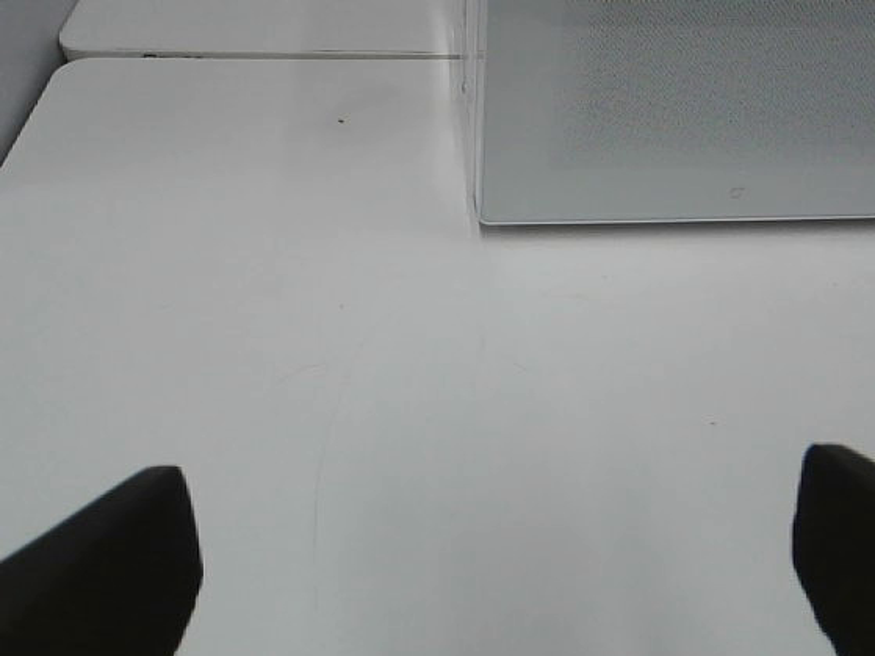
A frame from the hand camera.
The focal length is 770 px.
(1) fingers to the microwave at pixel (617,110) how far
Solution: Roughly 40.9 cm.
